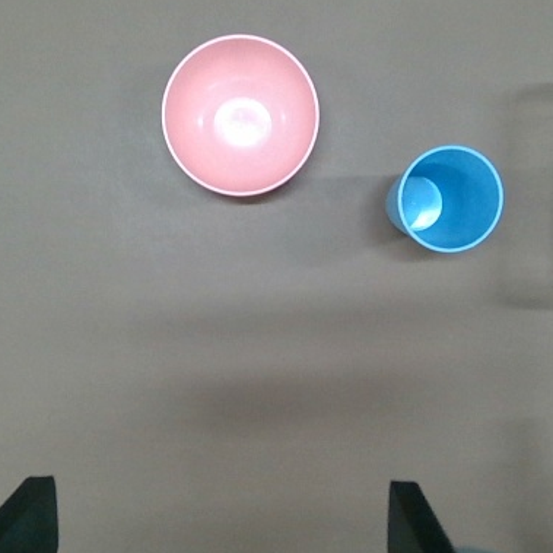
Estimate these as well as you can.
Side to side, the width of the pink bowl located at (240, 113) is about 13.5 cm.
